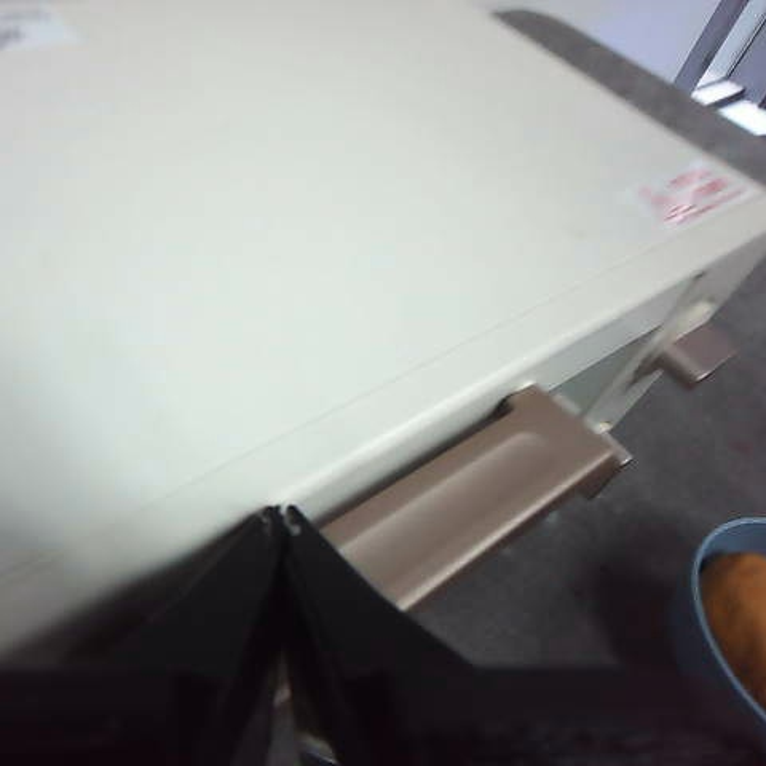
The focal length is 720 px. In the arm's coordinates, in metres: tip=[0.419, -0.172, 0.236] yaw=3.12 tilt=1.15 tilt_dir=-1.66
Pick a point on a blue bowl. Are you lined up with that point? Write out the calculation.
Blue bowl: pixel (741, 535)
Spot straight below the gripper: (282, 570)
Gap right in the image ≈ 0.261 m
Gap up in the image ≈ 0.140 m
Image right, in the arm's axes = (cos(yaw), sin(yaw)) = (cos(3.12), sin(3.12)) = (-1.000, 0.022)
Image up, in the arm's axes = (-sin(yaw), cos(yaw)) = (-0.022, -1.000)
Move = gap right × image right + gap up × image up = 0.261 × (-1.000, 0.022) + 0.140 × (-0.022, -1.000) = (-0.264, -0.134) m
Target = tip + move = (0.419, -0.172) + (-0.264, -0.134) = (0.155, -0.306) m
Length of the move = √((-0.264)² + (-0.134)²) = 0.296 m
Lined up (within 0.02 m)? 0.296 ≥ 0.02, so no
